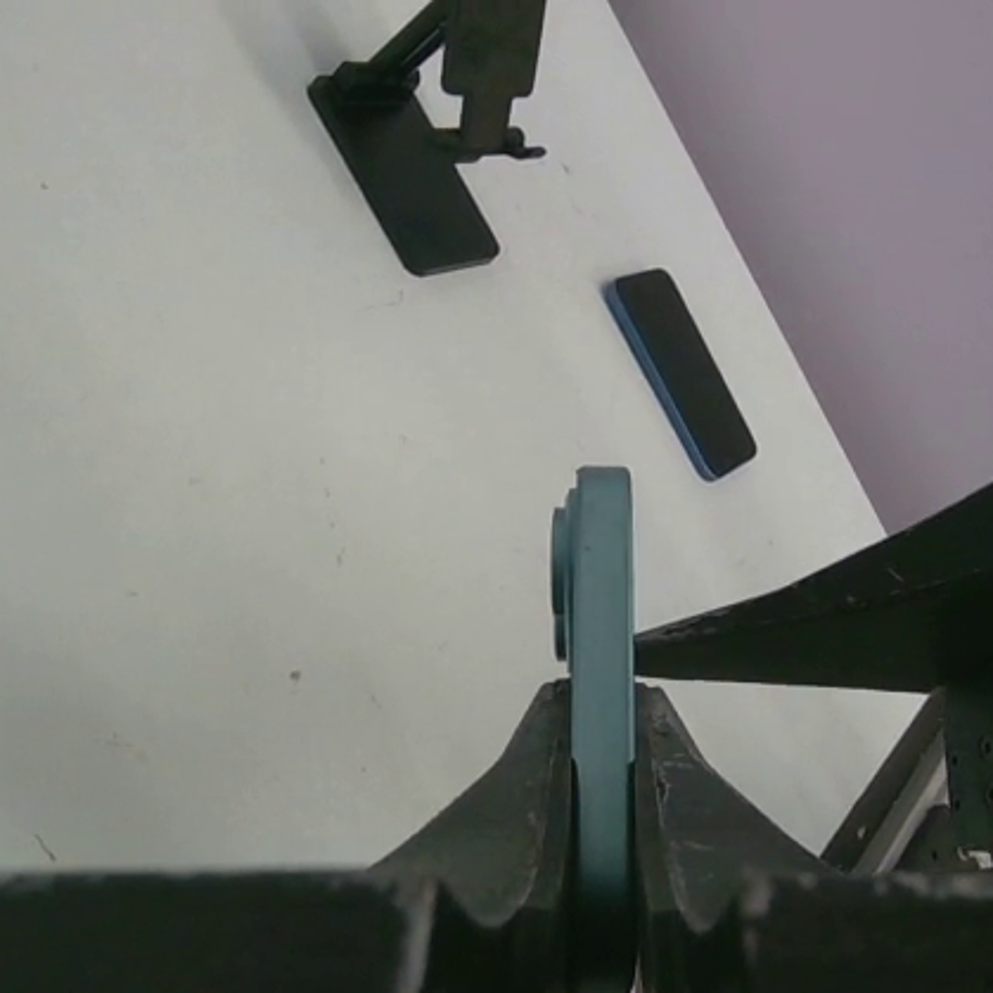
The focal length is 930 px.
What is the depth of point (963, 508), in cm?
17.7
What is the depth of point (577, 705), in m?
0.109
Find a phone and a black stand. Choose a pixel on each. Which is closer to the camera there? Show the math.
Phone: at (652, 318), depth ≈ 61.7 cm
Black stand: at (401, 159), depth ≈ 50.1 cm
Depths: 50.1 < 61.7
Closer: black stand
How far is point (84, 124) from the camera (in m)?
0.385
